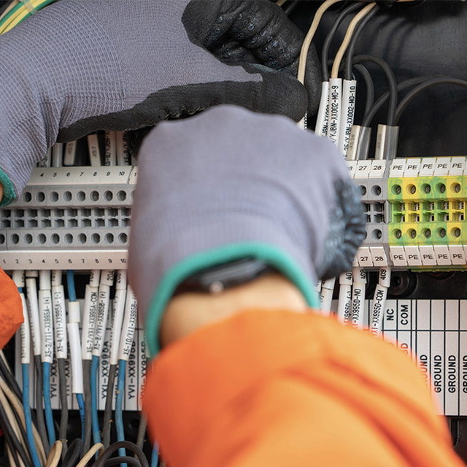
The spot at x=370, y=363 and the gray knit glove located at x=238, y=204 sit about 6.7 centimetres from each other.
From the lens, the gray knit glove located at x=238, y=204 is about 31.2 centimetres away.
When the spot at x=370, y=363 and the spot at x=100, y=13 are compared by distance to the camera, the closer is the spot at x=370, y=363.
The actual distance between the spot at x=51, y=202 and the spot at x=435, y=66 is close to 24.0 centimetres.
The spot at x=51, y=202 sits 53.4 centimetres from the camera.
